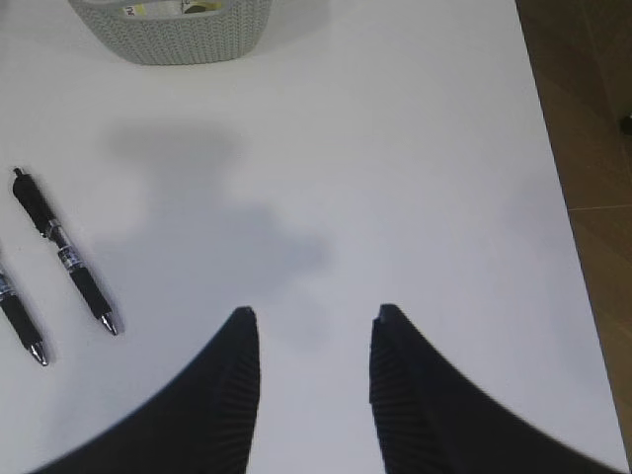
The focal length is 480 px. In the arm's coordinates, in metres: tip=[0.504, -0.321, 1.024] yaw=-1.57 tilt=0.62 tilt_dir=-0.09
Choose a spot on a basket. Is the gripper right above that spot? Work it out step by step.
Basket: at (220, 35)
Where the gripper would land: (285, 314)
Gap right in the image ≈ -0.049 m
Gap up in the image ≈ 0.204 m
Image right, in the arm's axes = (cos(yaw), sin(yaw)) = (cos(-1.57), sin(-1.57)) = (0.001, -1.000)
Image up, in the arm's axes = (-sin(yaw), cos(yaw)) = (1.000, 0.001)
Move = gap right × image right + gap up × image up = -0.049 × (0.001, -1.000) + 0.204 × (1.000, 0.001) = (0.204, 0.049) m
Target = tip + move = (0.504, -0.321) + (0.204, 0.049) = (0.708, -0.272) m
Distance to move = √(0.204² + 0.049²) = 0.210 m
Lined up (within 0.02 m)? 0.210 ≥ 0.02, so no
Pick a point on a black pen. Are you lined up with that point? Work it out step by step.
Black pen: at (27, 192)
Where the gripper would land: (285, 314)
Gap right in the image ≈ -0.189 m
Gap up in the image ≈ 0.090 m
Image right, in the arm's axes = (cos(yaw), sin(yaw)) = (cos(-1.57), sin(-1.57)) = (0.001, -1.000)
Image up, in the arm's axes = (-sin(yaw), cos(yaw)) = (1.000, 0.001)
Move = gap right × image right + gap up × image up = -0.189 × (0.001, -1.000) + 0.090 × (1.000, 0.001) = (0.090, 0.189) m
Target = tip + move = (0.504, -0.321) + (0.090, 0.189) = (0.594, -0.132) m
Distance to move = √(0.090² + 0.189²) = 0.209 m
Lined up (within 0.02 m)? 0.209 ≥ 0.02, so no
